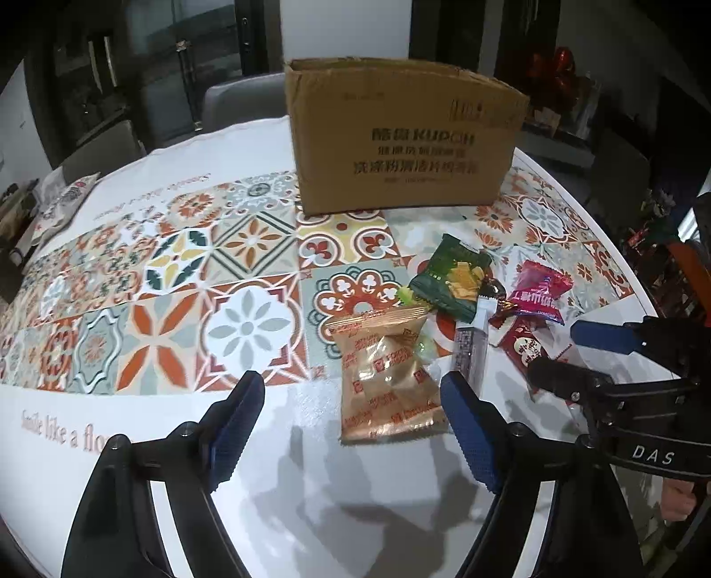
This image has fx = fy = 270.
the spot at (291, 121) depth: 7 in
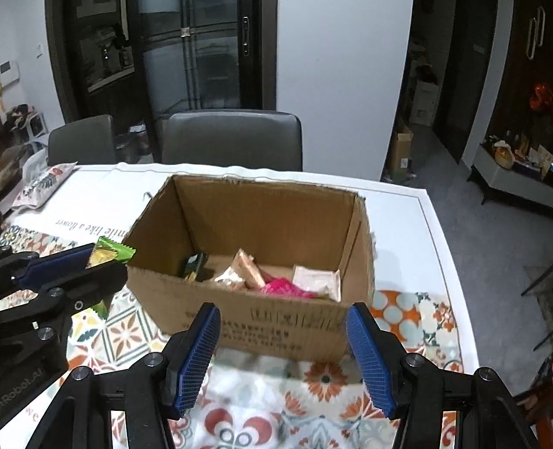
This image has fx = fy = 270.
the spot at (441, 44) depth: 90 in
